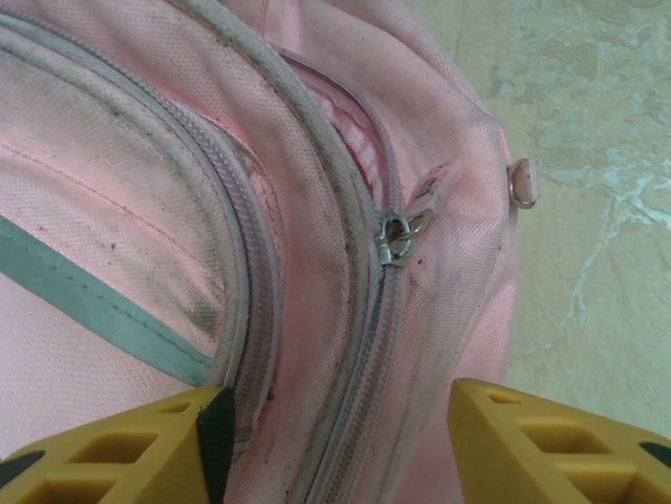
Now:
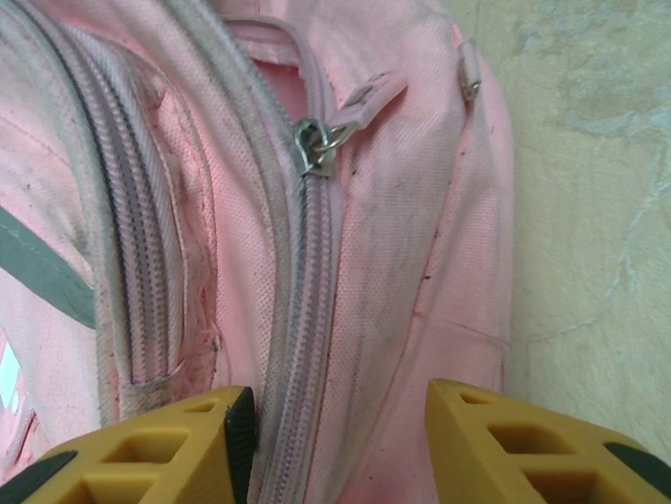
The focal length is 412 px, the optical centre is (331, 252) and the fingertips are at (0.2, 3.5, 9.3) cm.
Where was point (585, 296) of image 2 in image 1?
[544, 325]
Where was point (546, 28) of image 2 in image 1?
[520, 78]
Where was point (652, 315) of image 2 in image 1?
[598, 344]
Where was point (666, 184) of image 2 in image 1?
[613, 233]
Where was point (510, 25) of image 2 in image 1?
[487, 68]
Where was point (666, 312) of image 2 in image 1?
[609, 342]
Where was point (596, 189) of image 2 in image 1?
[557, 231]
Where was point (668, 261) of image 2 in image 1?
[612, 300]
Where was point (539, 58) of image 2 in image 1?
[512, 104]
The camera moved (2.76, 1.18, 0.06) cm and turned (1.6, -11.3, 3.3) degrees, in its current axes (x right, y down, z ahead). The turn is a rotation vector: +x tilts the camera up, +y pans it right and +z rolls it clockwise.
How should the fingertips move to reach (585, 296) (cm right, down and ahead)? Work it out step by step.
In image 1: (544, 325)
Lens distortion: small
Without the rotation = (544, 325) rotated by (-1.6, 11.3, -3.3) degrees = (667, 331)
Disparity in x = 667 − 585 = 82 px
Pixels from centre = 667 − 331 = 336 px
Depth = (focal length × move right − pixels from centre × move ahead) ÷ disparity = (412 × 2.76 − 336 × 0.06) ÷ 82 = (1137.12 − 20.16) ÷ 82 = 1116.96 ÷ 82 = 13.6 cm
Right of the camera = (x − centre x) × depth ÷ focal length = (585 − 331) × 13.6 ÷ 412 = 8.4 cm
Down from the camera = (y − centre y) × depth ÷ focal length = (296 − 252) × 13.6 ÷ 412 = 1.5 cm
From the fingertips = (right, down, depth) − fingertips = (8.4, 1.5, 13.6) − (0.2, 3.5, 9.3) = (8.2, -2.0, 4.3) cm
Between the fingers? no
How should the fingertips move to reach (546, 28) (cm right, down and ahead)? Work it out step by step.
In image 1: (520, 78)
Lens distortion: small
Without the rotation = (520, 78) rotated by (-1.6, 11.3, -3.3) degrees = (615, 58)
Disparity in x = 615 − 546 = 69 px
Pixels from centre = 615 − 331 = 284 px
Depth = (focal length × move right − pixels from centre × move ahead) ÷ disparity = (412 × 2.76 − 284 × 0.06) ÷ 69 = (1137.12 − 17.04) ÷ 69 = 1120.08 ÷ 69 = 16.2 cm
Right of the camera ≈ 8.6 cm
Down from the camera ≈ -8.9 cm
From the fingertips = (right, down, depth) − fingertips = (8.6, -8.9, 16.2) − (0.2, 3.5, 9.3) = (8.4, -12.4, 6.9) cm
Between the fingers? no
